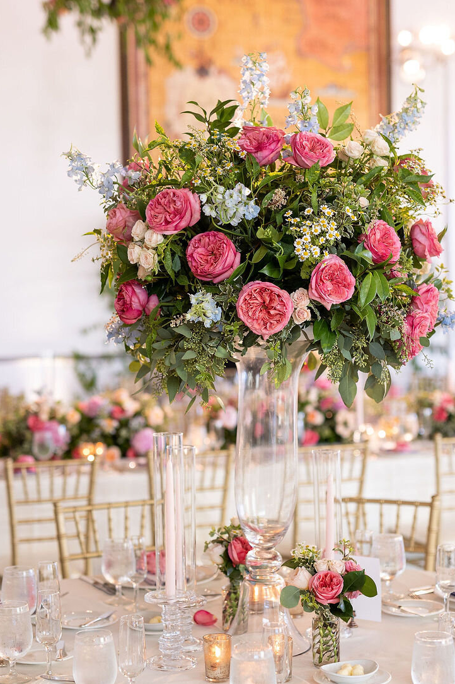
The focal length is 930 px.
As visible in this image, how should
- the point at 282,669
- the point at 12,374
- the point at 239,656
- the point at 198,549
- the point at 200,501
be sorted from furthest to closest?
the point at 12,374
the point at 200,501
the point at 198,549
the point at 282,669
the point at 239,656

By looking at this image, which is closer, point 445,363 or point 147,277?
point 147,277

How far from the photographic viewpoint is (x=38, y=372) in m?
7.48

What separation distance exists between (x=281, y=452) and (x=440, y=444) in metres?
2.16

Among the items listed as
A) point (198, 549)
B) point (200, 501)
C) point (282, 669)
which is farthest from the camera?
point (200, 501)

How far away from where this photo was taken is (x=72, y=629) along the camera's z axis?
1999mm

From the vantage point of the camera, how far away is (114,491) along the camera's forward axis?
3766 millimetres

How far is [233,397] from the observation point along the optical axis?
15.3 feet

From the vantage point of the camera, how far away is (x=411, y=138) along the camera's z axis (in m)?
8.29

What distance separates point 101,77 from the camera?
7.66 meters

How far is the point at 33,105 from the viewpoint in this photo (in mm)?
7545

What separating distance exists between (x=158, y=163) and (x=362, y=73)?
22.5 feet

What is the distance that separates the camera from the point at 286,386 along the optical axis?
1.86 meters

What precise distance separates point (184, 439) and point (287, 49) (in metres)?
5.12

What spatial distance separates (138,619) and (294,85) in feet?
23.6

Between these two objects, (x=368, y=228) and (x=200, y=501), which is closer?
(x=368, y=228)

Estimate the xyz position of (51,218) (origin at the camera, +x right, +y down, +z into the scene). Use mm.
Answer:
(-1407, -991, 7585)

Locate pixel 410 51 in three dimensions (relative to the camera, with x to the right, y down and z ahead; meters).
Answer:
(1.55, -2.46, 8.00)

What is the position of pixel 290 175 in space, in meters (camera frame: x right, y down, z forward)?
(0.12, -0.32, 1.80)

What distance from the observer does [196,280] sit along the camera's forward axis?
5.95 feet

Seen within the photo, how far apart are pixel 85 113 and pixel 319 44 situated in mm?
2160

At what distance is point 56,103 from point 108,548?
19.7ft

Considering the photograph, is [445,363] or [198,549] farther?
[445,363]
